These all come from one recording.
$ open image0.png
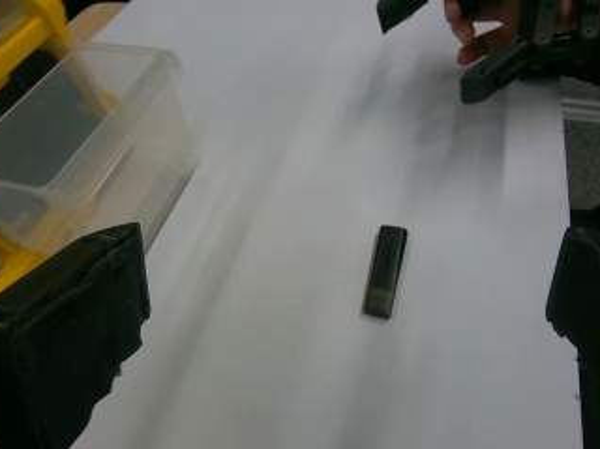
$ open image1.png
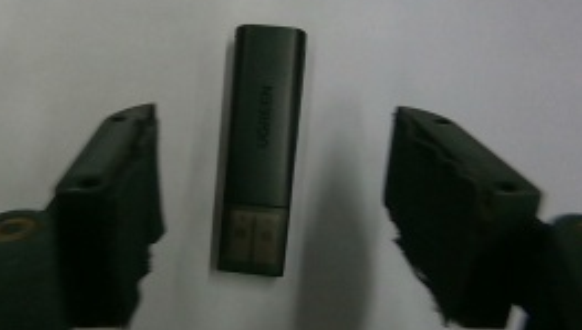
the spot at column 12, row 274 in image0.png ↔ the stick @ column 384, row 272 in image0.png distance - 24 cm
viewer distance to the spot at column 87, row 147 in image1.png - 8 cm
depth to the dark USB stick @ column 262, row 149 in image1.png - 12 cm
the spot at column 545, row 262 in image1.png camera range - 7 cm
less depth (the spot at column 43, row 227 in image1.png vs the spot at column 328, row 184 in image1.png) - the spot at column 43, row 227 in image1.png
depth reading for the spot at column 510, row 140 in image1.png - 13 cm
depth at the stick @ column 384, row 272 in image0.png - 25 cm
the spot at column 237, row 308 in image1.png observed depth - 12 cm
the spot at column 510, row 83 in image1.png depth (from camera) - 14 cm
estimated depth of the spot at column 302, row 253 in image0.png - 27 cm
